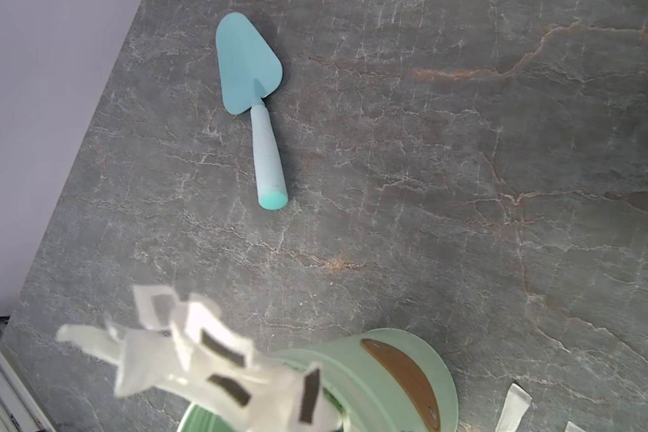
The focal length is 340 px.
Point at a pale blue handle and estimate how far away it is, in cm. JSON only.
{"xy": [271, 184], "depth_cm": 29.7}
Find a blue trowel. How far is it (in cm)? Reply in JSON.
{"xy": [250, 70], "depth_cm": 34.1}
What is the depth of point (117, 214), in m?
0.413
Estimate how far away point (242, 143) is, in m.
0.350
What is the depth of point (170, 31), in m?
0.411
